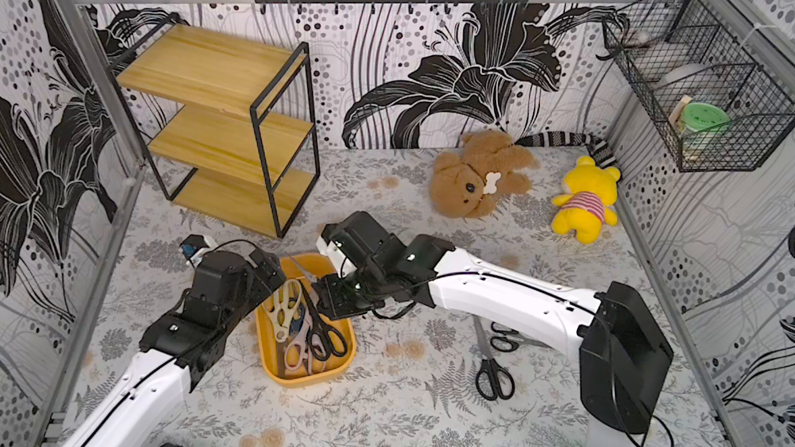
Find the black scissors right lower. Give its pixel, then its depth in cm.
(492, 380), 87.3 cm
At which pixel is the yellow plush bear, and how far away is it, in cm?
(592, 190), 105.1 cm
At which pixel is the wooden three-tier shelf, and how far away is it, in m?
(218, 114), 0.813 m
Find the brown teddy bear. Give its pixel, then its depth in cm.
(467, 183), 103.3 cm
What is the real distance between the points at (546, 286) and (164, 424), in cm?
67.2
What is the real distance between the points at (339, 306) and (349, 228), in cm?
14.3
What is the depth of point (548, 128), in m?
1.233
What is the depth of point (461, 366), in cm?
89.1
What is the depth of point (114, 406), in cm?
49.2
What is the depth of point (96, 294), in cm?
105.1
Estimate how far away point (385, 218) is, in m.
1.102
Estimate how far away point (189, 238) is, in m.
0.746
